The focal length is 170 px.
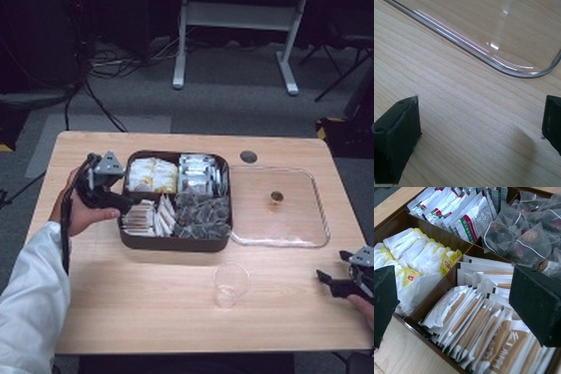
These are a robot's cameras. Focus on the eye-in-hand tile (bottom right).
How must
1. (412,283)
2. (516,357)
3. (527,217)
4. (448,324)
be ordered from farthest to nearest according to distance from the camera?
(527,217) → (412,283) → (448,324) → (516,357)

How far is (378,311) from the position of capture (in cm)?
7.5

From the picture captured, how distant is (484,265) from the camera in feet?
0.649

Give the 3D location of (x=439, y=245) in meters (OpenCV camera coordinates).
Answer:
(-0.043, -0.053, 0.249)

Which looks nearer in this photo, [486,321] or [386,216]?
[486,321]

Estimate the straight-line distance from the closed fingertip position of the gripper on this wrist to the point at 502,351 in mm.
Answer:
76

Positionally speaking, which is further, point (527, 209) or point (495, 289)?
point (527, 209)

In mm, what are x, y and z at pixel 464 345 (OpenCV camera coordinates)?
(-4, 59, 154)

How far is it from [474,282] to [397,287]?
0.310 feet

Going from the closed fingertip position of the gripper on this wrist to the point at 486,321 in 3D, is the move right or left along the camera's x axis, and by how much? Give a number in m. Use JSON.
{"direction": "right", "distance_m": 0.025}

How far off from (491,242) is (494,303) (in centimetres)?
7.2

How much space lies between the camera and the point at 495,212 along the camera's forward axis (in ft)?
0.871

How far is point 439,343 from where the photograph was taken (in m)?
0.156

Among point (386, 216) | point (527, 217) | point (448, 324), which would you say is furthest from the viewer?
point (386, 216)

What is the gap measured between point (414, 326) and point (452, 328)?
0.050 m

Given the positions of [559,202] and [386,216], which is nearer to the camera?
[559,202]

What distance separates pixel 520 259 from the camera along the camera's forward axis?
0.650ft

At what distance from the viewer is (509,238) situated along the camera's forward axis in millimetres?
207

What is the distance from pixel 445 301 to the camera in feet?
0.597

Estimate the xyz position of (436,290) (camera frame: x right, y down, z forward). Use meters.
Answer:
(-0.035, 0.011, 0.187)

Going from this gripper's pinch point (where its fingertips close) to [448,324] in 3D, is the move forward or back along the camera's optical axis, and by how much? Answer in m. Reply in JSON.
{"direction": "forward", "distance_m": 0.051}

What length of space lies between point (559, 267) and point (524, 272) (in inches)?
4.41

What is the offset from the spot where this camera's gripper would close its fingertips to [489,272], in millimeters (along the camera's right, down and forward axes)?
(32, -17, 84)

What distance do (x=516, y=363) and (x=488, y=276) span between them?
88 mm

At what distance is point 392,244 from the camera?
0.789 ft

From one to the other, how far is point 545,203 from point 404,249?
0.198 meters

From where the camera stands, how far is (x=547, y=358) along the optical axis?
0.475 feet
